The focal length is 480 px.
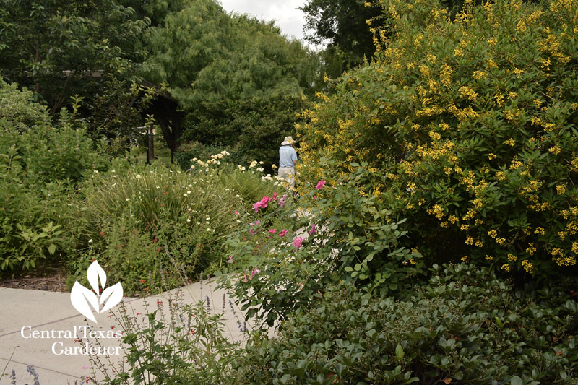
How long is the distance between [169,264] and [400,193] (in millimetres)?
3349

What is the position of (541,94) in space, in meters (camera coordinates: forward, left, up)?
(3.09, -1.62, 0.62)

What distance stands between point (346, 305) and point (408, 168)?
1033 millimetres

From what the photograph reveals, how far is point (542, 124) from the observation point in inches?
108

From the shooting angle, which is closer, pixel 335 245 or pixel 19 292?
pixel 335 245

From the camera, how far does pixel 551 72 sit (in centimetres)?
313

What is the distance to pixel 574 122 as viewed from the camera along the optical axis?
2.90 metres

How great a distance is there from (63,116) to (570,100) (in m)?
7.78

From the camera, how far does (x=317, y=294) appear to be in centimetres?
275

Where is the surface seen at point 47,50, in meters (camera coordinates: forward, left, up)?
(10.81, 5.41, 3.17)

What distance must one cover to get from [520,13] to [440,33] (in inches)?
22.3

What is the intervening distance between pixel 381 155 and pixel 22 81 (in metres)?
10.7

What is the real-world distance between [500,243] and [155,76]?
19372 mm

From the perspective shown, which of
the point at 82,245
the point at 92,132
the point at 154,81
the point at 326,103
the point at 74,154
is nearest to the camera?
the point at 326,103

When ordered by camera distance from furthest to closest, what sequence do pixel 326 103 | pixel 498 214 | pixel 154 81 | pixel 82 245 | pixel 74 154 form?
pixel 154 81
pixel 74 154
pixel 82 245
pixel 326 103
pixel 498 214

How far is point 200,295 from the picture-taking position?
475 centimetres

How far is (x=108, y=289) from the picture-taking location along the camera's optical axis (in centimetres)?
498

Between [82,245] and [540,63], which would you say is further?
[82,245]

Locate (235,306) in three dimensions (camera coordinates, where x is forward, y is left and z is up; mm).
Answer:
(4512, 503, -1066)

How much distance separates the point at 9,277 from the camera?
575 cm

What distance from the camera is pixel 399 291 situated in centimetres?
299

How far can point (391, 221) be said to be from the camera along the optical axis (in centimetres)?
305

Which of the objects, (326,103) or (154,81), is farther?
(154,81)
